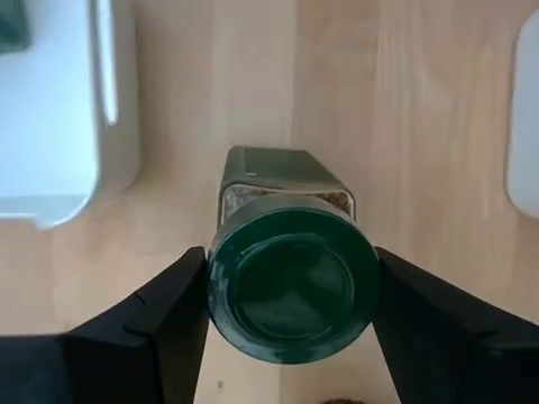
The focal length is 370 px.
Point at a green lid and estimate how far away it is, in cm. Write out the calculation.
Location: (294, 281)
Edges: (210, 279), (378, 279)
Span in pixels = 378 - 210 = 168 px
Actual span: about 4.1 cm
Depth = focal length * actual span / span in pixels = 370 * 4.1 / 168 = 9.0 cm
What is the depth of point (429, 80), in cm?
21.0
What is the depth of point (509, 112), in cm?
21.2
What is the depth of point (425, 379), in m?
0.073
